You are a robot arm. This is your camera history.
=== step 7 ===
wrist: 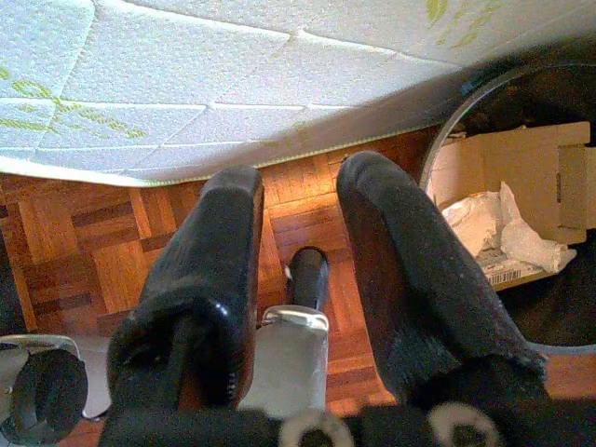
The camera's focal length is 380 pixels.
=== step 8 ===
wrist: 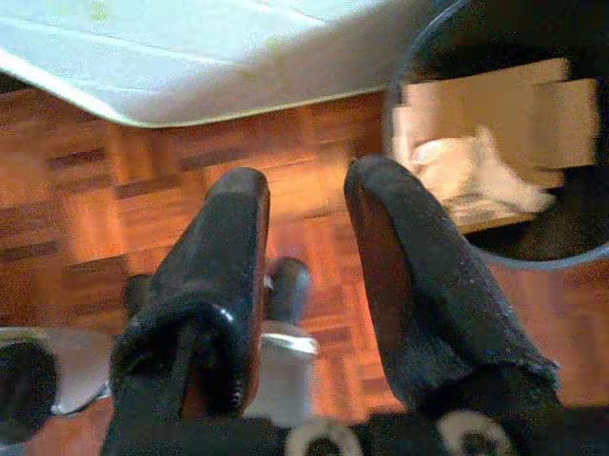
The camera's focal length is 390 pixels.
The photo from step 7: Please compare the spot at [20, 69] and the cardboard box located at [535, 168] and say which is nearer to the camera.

spot at [20, 69]

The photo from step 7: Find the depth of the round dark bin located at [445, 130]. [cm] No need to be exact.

34

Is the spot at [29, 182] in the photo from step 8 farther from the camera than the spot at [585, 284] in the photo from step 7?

yep

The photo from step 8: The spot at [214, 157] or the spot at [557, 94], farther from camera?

spot at [214, 157]

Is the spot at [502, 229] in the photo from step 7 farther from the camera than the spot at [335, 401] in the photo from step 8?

nope

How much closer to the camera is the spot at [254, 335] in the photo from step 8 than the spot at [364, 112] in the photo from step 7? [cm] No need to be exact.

38

